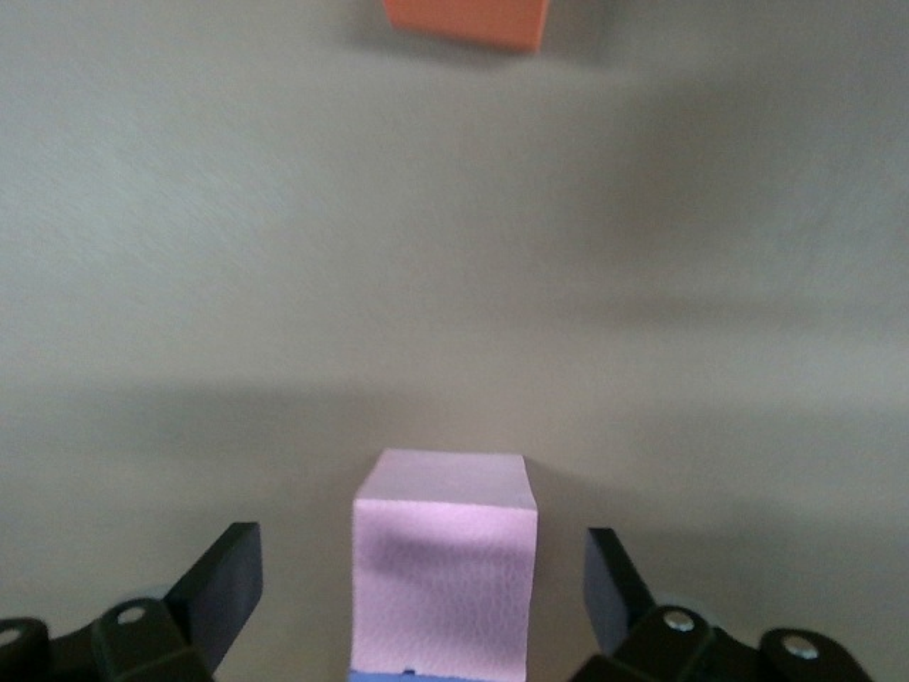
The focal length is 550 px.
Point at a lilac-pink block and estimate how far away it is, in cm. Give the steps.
Position in the image: (443, 519)
Opposite edges: (354, 562), (533, 569)
Size in the image = √((533 - 354)² + (569 - 562)²) = 179 px
Actual size ≈ 5.8 cm
Distance = focal length × actual size / size in the image = 550 × 5.8 / 179 = 17.8 cm
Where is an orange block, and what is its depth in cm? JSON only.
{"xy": [509, 24], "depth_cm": 20.8}
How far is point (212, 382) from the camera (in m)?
0.238
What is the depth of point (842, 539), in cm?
22.8
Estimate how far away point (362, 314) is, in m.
0.232
